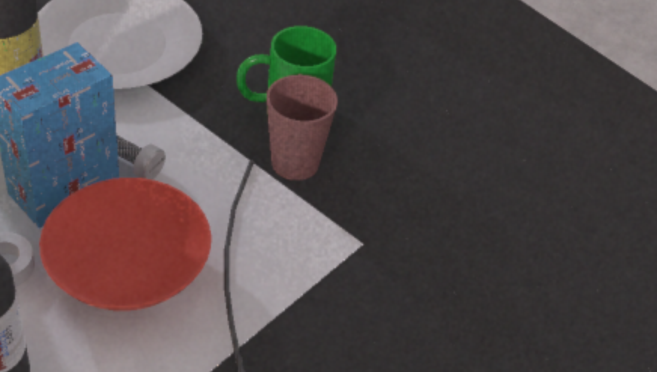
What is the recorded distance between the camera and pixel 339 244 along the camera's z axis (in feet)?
3.62

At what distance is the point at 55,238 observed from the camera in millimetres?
1033

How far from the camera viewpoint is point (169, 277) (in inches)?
41.20

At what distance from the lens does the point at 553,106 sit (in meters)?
1.29

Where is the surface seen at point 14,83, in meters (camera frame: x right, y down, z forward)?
(-0.297, -0.097, 0.991)

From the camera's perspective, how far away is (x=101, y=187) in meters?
1.07

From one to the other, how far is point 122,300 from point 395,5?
587 mm

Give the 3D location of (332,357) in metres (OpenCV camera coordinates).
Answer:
(0.004, 0.164, 1.009)

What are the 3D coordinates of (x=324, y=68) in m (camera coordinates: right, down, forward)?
(-0.004, -0.129, 1.152)

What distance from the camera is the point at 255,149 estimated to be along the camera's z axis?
118.7 centimetres

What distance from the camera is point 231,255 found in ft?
3.54

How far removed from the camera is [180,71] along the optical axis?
126.5cm

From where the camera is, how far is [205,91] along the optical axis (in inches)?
49.04
